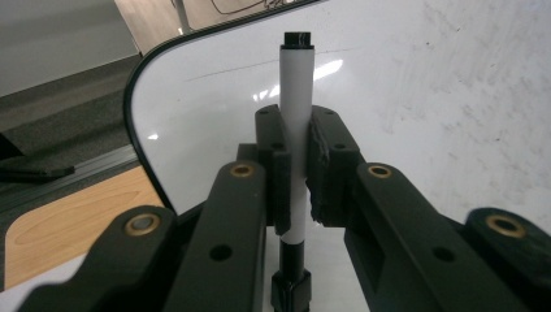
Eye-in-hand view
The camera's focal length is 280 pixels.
**Tell me the distance from the camera to the marker @ (296, 139). Answer in inches. Round it.**
4 inches.

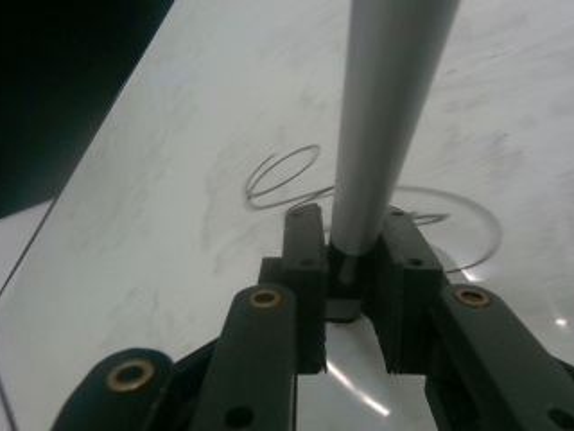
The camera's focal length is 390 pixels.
**Tell me the distance from the camera to the surface at (217, 110). Answer in inches. Round it.**
8 inches.

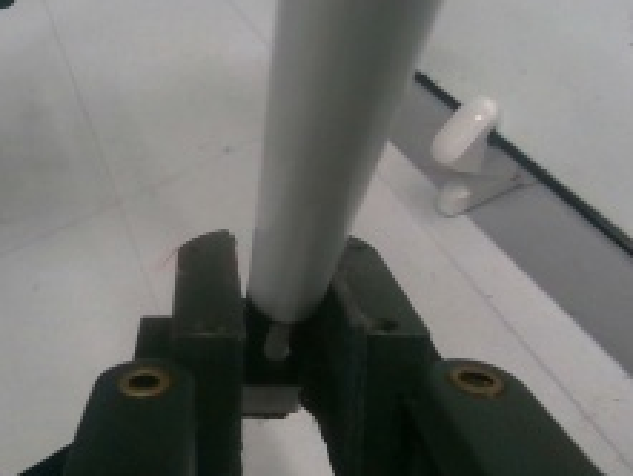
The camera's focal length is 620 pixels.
**Tell me the distance from the camera to the surface at (568, 242). Answer in inches. Round it.**
8 inches.

